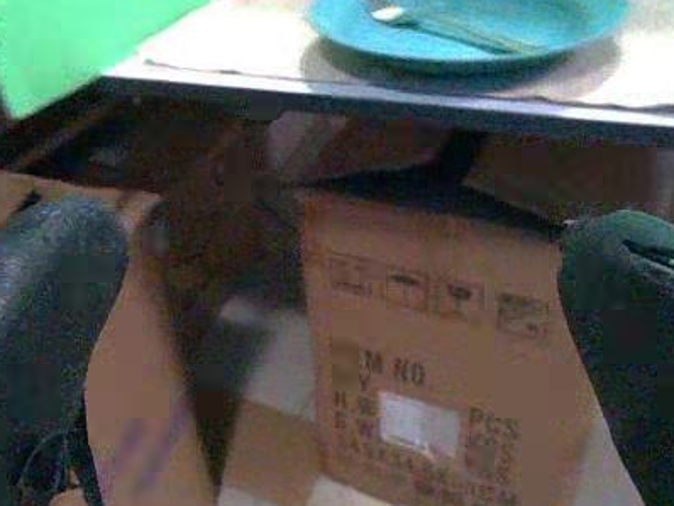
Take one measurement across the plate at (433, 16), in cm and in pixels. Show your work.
Actual span ≈ 22.1 cm
Opposite edges: (309, 16), (625, 16)
Span in the image = 625 - 309 = 316 px
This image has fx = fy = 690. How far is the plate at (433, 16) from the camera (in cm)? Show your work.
Depth = focal length * actual span / span in the image = 690 * 22.1 / 316 = 48.3 cm
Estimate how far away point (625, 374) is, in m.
0.083
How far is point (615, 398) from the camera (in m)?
0.085
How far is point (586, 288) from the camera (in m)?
0.093
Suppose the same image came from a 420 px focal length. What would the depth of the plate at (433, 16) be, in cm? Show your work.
Depth = focal length * actual span / span in the image = 420 * 22.1 / 316 = 29.4 cm
